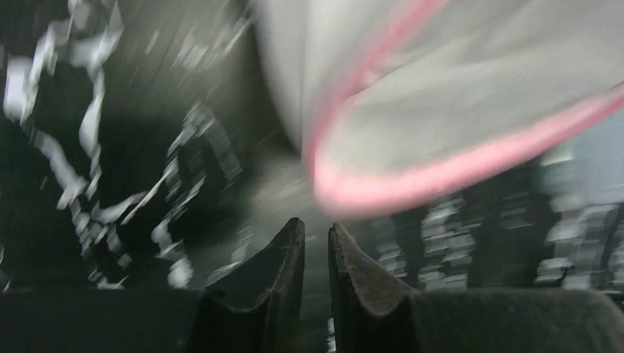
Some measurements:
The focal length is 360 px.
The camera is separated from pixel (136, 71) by 17 centimeters.
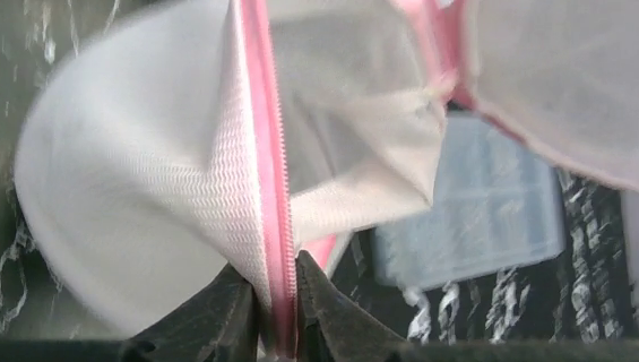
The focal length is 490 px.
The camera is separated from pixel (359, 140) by 23 centimeters.
